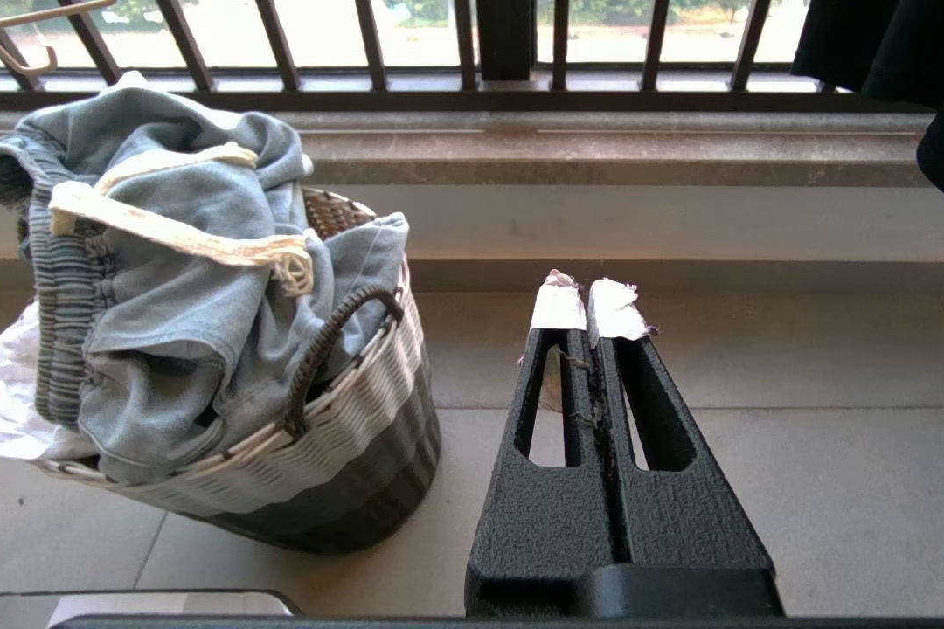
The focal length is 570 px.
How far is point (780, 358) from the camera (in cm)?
92.0
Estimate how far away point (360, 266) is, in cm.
53.2
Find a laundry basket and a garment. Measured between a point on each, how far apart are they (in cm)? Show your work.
Laundry basket: at (317, 486), depth ~ 53.8 cm
Garment: at (177, 330), depth ~ 41.1 cm
Gap across the image ~ 16.1 cm
Depth gap = 53.8 - 41.1 = 12.7 cm
Total distance = sqrt(gap across the image**2 + depth gap**2) = sqrt(16.1**2 + 12.7**2) = 20.5 cm
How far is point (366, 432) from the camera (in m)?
0.533
